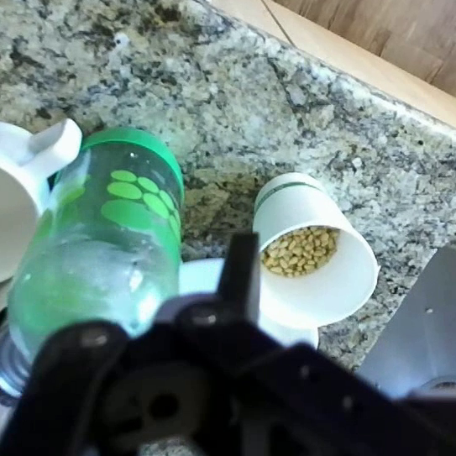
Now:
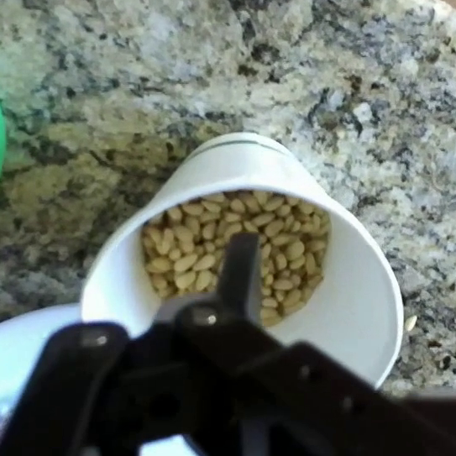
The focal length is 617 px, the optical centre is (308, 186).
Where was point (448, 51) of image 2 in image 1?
[402, 132]
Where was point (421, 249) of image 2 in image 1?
[385, 231]
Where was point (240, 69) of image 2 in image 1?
[295, 141]
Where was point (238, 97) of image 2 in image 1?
[292, 155]
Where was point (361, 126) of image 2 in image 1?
[355, 169]
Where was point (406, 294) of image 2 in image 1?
[376, 255]
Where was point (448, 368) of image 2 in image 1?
[396, 292]
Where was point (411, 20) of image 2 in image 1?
[384, 117]
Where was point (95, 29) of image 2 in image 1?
[222, 123]
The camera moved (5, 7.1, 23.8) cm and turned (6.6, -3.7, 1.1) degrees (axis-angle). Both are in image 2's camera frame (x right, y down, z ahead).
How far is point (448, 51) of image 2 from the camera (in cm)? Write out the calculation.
Same point in image 1: (402, 132)
Lens distortion: small
Corrected for the turn = (402, 132) rotated by (-6.6, 3.7, -1.1) degrees = (442, 201)
Disparity in y = 201 - 51 = 150 px
Pixels from centre = 201 - 186 = 15 px
Depth = (focal length * move down - pixels from centre * move ahead) / disparity = (617 * 7.1 - 15 * 23.8) / 150 = (4380.7 - 357) / 150 = 4023.7 / 150 = 26.8 cm
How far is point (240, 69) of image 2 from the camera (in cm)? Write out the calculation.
Same point in image 1: (295, 141)
Lens distortion: small
Corrected for the turn = (295, 141) rotated by (-6.6, 3.7, -1.1) degrees = (335, 212)
Disparity in y = 212 - 69 = 143 px
Pixels from centre = 212 - 186 = 26 px
Depth = (focal length * move down - pixels from centre * move ahead) / disparity = (617 * 7.1 - 26 * 23.8) / 143 = (4380.7 - 618.8) / 143 = 3761.9 / 143 = 26.3 cm
